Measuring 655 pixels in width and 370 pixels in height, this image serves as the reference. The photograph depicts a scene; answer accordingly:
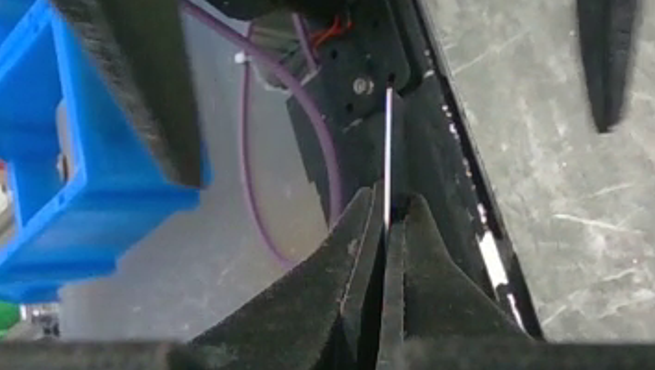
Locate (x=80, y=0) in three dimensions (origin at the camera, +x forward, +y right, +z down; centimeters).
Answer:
(14.4, -4.3, -3.3)

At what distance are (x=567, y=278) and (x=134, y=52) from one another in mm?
315

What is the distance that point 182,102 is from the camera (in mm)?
171

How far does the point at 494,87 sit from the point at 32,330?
58.8 centimetres

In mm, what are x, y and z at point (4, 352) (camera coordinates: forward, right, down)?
(36, -13, 7)

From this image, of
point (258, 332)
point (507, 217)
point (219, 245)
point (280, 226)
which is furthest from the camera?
point (219, 245)

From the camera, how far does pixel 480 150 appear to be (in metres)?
0.46

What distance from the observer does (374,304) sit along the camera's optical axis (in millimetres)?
94

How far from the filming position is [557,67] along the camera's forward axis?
42.1 centimetres

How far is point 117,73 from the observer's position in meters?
0.15

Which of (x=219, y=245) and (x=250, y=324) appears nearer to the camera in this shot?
(x=250, y=324)

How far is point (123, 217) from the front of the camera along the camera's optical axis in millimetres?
641

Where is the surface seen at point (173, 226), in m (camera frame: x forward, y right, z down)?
(0.677, -0.123, 0.032)

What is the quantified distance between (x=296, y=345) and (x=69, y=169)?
58.4 cm

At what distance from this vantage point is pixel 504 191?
44.5 centimetres

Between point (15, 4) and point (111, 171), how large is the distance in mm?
314

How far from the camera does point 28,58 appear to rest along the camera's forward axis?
0.64 m

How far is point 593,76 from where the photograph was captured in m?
0.16

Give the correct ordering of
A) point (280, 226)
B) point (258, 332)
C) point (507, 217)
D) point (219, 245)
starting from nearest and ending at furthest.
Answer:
point (258, 332), point (507, 217), point (280, 226), point (219, 245)

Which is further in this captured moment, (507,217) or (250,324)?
(507,217)

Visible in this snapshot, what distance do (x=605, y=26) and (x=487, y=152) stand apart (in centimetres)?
31.2

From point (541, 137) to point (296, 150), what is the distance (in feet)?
0.65
